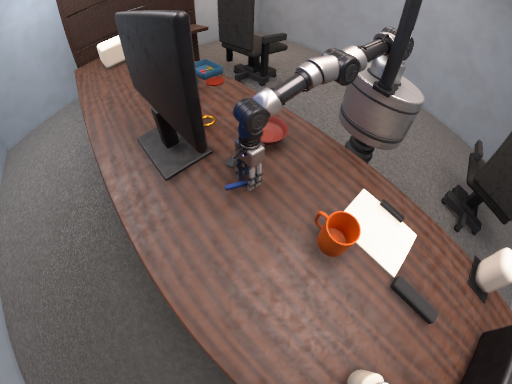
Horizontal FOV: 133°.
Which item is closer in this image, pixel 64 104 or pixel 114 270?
pixel 114 270

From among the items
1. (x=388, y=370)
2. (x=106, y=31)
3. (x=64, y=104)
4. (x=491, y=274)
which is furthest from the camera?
(x=64, y=104)

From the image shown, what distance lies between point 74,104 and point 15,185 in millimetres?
1631

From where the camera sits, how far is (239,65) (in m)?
2.706

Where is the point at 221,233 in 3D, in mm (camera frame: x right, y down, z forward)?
(-105, 126, 656)

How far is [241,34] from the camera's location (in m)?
1.944

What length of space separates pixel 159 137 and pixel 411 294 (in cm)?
110.9

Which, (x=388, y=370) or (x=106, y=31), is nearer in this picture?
(x=388, y=370)

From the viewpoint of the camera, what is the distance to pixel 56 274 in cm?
114.3

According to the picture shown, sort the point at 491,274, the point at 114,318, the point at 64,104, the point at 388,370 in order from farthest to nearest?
the point at 64,104 > the point at 114,318 > the point at 491,274 > the point at 388,370

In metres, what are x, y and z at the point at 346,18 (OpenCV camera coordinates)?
(1.536, -2.945, 2.711)

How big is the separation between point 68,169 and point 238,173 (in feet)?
7.158

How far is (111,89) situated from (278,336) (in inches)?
67.24

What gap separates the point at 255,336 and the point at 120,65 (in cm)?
217.6

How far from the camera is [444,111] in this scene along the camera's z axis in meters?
2.390

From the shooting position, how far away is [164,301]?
1.162 metres

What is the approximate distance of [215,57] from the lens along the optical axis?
3.184 meters

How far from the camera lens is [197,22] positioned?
323.0 cm

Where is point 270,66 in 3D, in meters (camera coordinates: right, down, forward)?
(0.220, -1.903, 2.974)

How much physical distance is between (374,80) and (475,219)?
196.8 cm

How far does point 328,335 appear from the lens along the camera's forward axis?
1.595 feet

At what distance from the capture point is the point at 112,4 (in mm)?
1409

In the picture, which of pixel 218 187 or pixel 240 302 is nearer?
pixel 240 302
